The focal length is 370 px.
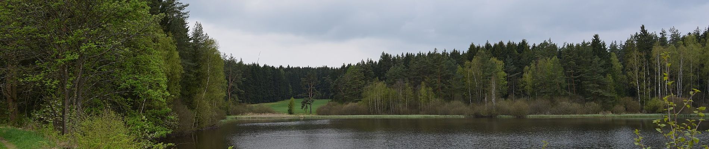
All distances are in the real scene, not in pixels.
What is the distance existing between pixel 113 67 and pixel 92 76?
178 centimetres

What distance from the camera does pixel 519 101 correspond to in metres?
62.9

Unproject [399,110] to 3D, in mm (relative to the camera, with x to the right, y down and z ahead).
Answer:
(9039, 7238, 74812)

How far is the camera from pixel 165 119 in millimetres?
29359

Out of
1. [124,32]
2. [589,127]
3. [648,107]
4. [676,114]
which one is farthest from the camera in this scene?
[648,107]

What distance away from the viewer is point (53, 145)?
44.7 ft

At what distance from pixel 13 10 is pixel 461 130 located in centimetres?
3433

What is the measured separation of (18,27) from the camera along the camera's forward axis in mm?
14773

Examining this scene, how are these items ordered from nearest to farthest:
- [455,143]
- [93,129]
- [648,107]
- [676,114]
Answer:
[676,114], [93,129], [455,143], [648,107]

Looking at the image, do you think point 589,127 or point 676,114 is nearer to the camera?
point 676,114

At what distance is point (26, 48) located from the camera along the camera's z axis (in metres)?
14.8

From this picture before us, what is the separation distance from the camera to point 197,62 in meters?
37.0

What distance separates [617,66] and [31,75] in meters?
77.2

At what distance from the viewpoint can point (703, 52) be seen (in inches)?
2360

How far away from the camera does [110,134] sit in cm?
1232

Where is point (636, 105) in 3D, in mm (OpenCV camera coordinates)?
(44266, 4951, 58438)

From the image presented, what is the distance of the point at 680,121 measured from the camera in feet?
133

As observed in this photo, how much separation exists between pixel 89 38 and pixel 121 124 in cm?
376

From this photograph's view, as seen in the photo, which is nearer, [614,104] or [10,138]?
[10,138]

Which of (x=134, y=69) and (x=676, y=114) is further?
(x=134, y=69)

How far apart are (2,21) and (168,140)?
1683 centimetres

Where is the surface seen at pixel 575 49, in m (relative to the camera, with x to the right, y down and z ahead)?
(40.73, -4.56, 68.44)

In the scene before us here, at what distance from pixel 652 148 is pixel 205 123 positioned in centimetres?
3725
